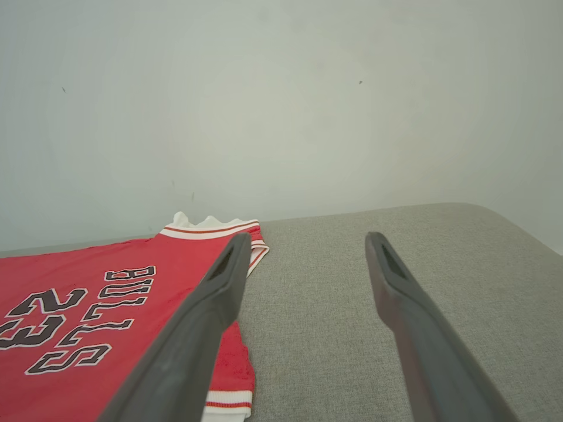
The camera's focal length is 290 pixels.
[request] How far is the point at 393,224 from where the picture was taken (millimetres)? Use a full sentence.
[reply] The point at 393,224 is at a depth of 420 millimetres.
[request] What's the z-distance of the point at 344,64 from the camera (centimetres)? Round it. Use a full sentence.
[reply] From the lens, the point at 344,64 is about 53 centimetres away.
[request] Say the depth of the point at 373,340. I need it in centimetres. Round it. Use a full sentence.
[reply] The estimated depth of the point at 373,340 from the camera is 24 centimetres.
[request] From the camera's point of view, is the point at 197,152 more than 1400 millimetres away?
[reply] no
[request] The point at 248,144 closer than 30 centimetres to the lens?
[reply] no
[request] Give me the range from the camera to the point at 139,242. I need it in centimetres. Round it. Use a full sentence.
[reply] The camera is separated from the point at 139,242 by 46 centimetres.
